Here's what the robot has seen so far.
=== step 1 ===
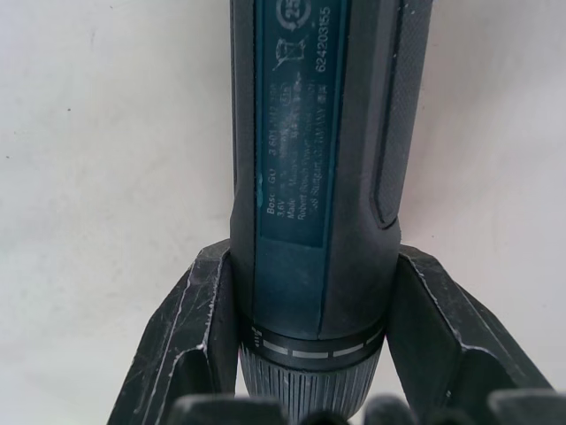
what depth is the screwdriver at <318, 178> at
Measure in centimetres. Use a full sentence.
Seen from the camera, the screwdriver at <318, 178> lies at a depth of 6.3 centimetres.
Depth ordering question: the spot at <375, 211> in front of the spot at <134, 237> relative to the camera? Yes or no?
Yes.
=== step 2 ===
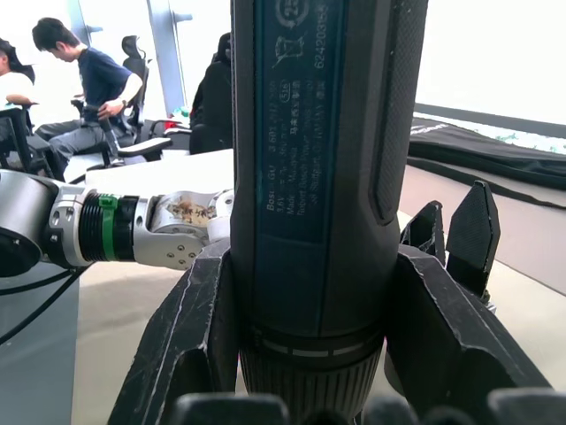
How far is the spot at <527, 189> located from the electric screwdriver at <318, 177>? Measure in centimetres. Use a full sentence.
The actual distance between the spot at <527, 189> and the electric screwdriver at <318, 177> is close to 57.5 centimetres.
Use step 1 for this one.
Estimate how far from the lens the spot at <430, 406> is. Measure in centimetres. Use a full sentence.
The spot at <430, 406> appears at a camera distance of 6.8 centimetres.
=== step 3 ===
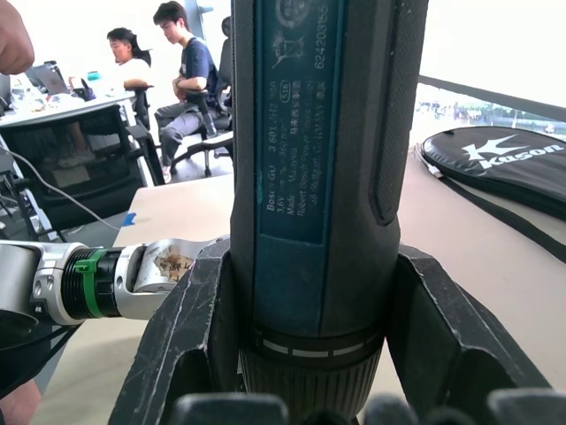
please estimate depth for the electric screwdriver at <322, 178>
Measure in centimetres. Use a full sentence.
The distance between the lens and the electric screwdriver at <322, 178> is 6.2 centimetres.
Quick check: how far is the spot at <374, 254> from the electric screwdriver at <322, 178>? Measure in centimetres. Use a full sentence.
A string stretched from the spot at <374, 254> to the electric screwdriver at <322, 178> would measure 1.9 centimetres.
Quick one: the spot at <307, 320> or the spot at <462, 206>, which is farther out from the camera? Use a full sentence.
Between the spot at <462, 206> and the spot at <307, 320>, the object deeper in the scene is the spot at <462, 206>.
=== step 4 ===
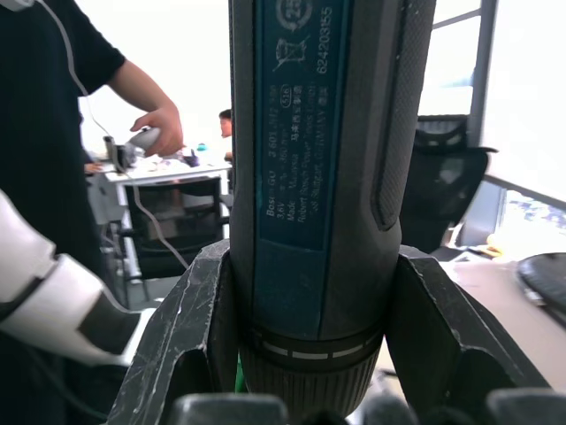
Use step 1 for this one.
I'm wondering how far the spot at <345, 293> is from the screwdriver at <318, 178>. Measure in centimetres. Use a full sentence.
The distance from the screwdriver at <318, 178> to the spot at <345, 293> is 2.5 centimetres.
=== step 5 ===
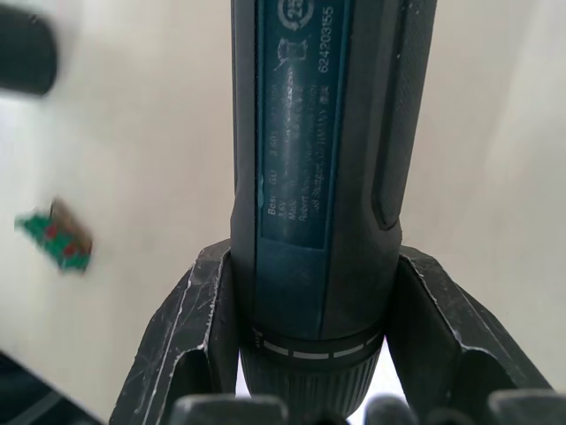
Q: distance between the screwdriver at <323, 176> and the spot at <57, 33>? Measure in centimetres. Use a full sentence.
The screwdriver at <323, 176> and the spot at <57, 33> are 19.4 centimetres apart.
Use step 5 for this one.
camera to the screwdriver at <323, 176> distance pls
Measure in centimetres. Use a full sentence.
The z-distance from the camera to the screwdriver at <323, 176> is 6.0 centimetres.
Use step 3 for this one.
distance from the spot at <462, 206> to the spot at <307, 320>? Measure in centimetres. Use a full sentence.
Going straight from the spot at <462, 206> to the spot at <307, 320> covers 52.0 centimetres.
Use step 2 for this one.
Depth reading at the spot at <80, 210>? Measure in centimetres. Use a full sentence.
Seen from the camera, the spot at <80, 210> lies at a depth of 27.2 centimetres.
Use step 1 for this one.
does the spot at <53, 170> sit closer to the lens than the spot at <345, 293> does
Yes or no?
No.
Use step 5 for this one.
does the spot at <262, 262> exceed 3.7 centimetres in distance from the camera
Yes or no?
Yes.
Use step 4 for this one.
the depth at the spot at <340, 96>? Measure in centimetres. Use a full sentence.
The z-distance from the camera to the spot at <340, 96> is 5.8 centimetres.
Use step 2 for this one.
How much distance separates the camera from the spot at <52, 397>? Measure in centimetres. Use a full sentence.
The spot at <52, 397> lies at roughly 23.0 centimetres from the camera.
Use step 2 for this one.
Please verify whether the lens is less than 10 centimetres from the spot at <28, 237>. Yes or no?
No.
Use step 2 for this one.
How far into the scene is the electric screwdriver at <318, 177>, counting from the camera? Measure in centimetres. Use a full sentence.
The electric screwdriver at <318, 177> lies at roughly 6.2 centimetres from the camera.
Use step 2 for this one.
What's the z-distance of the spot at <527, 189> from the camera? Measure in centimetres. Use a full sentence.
The spot at <527, 189> lies at roughly 51.6 centimetres from the camera.
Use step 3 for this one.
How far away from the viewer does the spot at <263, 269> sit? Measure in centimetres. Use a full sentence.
Along the camera's viewing axis, the spot at <263, 269> is 7.0 centimetres out.
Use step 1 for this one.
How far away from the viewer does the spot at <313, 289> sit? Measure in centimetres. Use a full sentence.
The camera sees the spot at <313, 289> at a depth of 7.0 centimetres.
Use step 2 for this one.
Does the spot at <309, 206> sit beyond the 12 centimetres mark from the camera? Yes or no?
No.
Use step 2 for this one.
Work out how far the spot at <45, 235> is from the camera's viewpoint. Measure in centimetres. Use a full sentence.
Measured from the camera, the spot at <45, 235> is 26.5 centimetres away.
